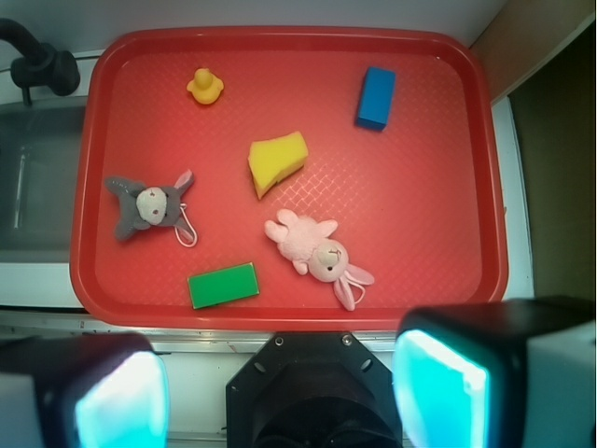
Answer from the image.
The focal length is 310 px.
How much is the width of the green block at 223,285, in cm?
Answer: 3.0cm.
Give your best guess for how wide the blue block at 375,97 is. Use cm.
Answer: 3.1cm.
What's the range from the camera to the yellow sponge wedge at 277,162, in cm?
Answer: 27.4cm.
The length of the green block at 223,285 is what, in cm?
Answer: 6.1cm.
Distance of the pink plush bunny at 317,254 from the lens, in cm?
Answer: 26.4cm.
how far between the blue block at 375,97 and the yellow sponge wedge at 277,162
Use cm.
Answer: 12.4cm.
